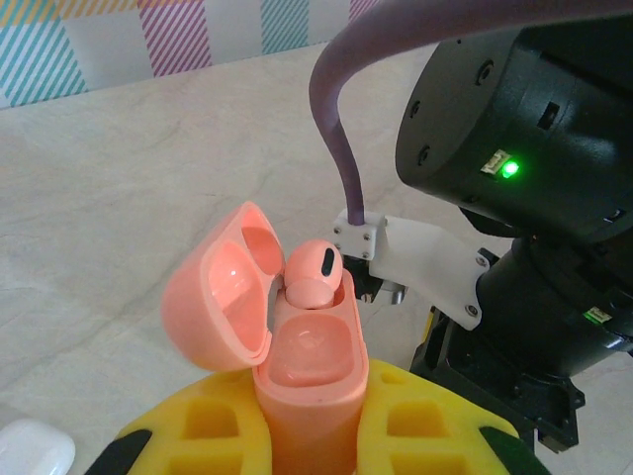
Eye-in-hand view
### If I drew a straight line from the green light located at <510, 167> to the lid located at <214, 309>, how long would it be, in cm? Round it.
8cm

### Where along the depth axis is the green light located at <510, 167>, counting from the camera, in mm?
99mm

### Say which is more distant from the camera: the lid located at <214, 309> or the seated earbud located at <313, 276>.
the seated earbud

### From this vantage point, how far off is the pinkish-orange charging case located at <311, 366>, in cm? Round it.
7cm

